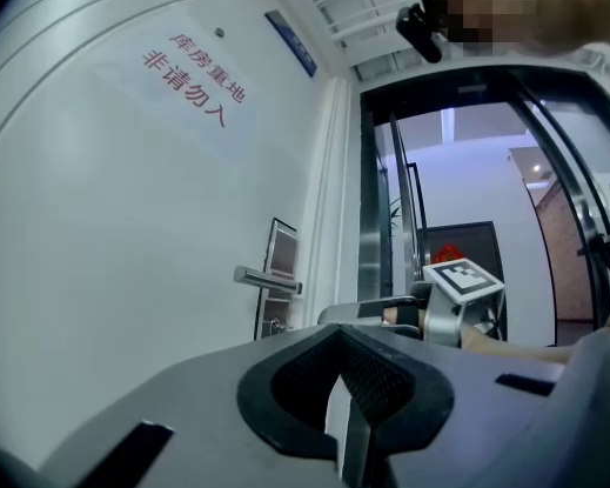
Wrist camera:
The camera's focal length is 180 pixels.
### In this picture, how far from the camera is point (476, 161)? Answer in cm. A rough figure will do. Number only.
279

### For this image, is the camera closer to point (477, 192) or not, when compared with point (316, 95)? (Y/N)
N

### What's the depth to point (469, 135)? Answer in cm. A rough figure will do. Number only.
284

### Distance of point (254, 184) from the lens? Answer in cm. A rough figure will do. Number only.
32

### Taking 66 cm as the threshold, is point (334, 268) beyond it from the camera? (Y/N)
N

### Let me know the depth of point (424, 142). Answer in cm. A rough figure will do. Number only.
346

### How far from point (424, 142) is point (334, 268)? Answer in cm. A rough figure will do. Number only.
495

